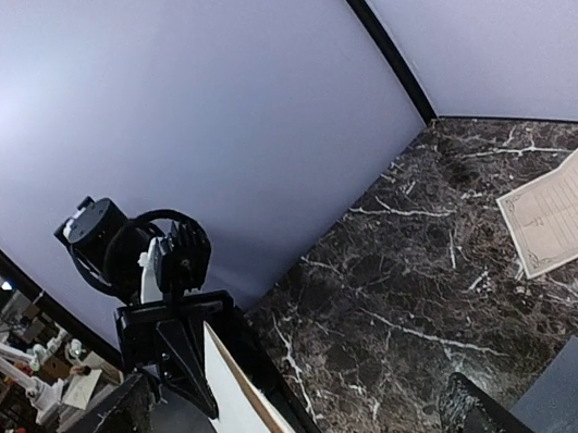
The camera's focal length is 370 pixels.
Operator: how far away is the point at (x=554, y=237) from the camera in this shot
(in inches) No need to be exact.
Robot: 17 inches
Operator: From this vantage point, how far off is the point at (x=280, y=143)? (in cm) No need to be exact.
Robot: 83 centimetres
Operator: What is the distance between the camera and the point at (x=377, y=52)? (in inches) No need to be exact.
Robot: 35 inches
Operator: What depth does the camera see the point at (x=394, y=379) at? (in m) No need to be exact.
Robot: 0.47 metres
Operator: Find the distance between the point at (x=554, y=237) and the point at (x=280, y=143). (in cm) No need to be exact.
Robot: 59 centimetres
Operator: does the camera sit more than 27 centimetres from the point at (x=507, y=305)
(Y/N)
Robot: Y
